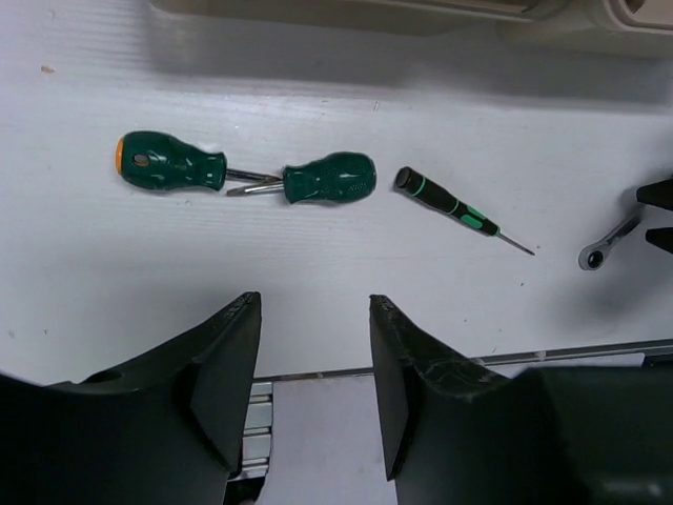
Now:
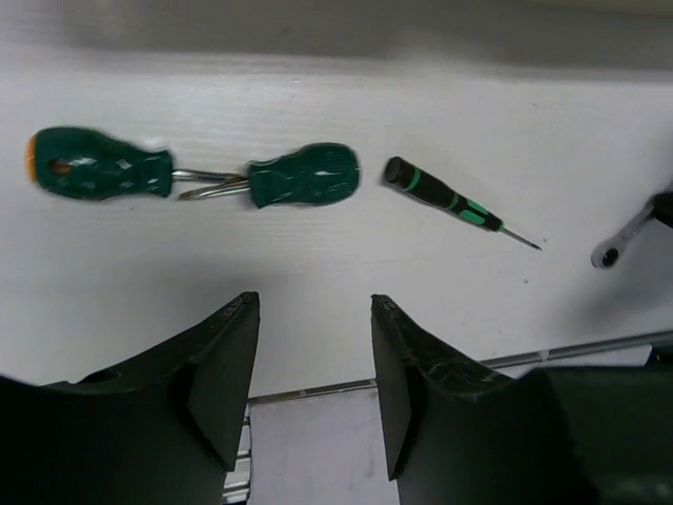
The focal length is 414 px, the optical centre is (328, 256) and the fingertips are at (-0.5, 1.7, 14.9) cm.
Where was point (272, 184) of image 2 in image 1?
[303, 184]
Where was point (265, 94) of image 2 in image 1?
[300, 112]
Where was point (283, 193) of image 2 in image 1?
[312, 191]
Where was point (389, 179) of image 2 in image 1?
[399, 185]
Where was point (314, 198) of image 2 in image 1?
[338, 196]
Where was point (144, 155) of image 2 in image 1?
[204, 155]
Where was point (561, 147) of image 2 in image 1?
[548, 164]
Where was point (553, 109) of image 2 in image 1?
[541, 132]
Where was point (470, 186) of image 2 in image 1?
[469, 194]
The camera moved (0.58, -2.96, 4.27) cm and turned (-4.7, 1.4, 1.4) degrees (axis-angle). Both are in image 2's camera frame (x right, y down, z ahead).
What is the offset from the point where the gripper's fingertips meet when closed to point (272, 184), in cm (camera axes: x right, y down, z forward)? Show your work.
Same point in image 1: (303, 184)
Lens distortion: small
Without the rotation = (303, 184) rotated by (4.7, -1.4, -1.4) degrees = (290, 149)
Disparity in y = 149 - 184 = -35 px
Pixels from centre = 149 - 256 = -107 px
Depth = (focal length * move down - pixels from centre * move ahead) / disparity = (414 * (-2.96) - (-107) * 4.27) / (-35) = (-1225.44 - (-456.89)) / (-35) = -768.55 / (-35) = 22.0 cm
Right of the camera = (x - centre x) * depth / focal length = (272 - 328) * 22.0 / 414 = -3.0 cm
Down from the camera = (y - centre y) * depth / focal length = (184 - 256) * 22.0 / 414 = -3.8 cm
Offset = (right, down, depth) - fingertips = (-3.0, -3.8, 22.0) - (-0.5, 1.7, 14.9) = (-2.5, -5.5, 7.1) cm
Is that point where the fingertips would close? no
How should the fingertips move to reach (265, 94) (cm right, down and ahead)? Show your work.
Same point in image 1: (300, 112)
Lens distortion: small
Without the rotation = (300, 112) rotated by (4.7, -1.4, -1.4) degrees = (285, 73)
Disparity in y = 73 - 94 = -21 px
Pixels from centre = 73 - 256 = -183 px
Depth = (focal length * move down - pixels from centre * move ahead) / disparity = (414 * (-2.96) - (-183) * 4.27) / (-21) = (-1225.44 - (-781.41)) / (-21) = -444.03 / (-21) = 21.1 cm
Right of the camera = (x - centre x) * depth / focal length = (265 - 328) * 21.1 / 414 = -3.2 cm
Down from the camera = (y - centre y) * depth / focal length = (94 - 256) * 21.1 / 414 = -8.3 cm
Offset = (right, down, depth) - fingertips = (-3.2, -8.3, 21.1) - (-0.5, 1.7, 14.9) = (-2.7, -10.0, 6.2) cm
Is that point where the fingertips would close? no
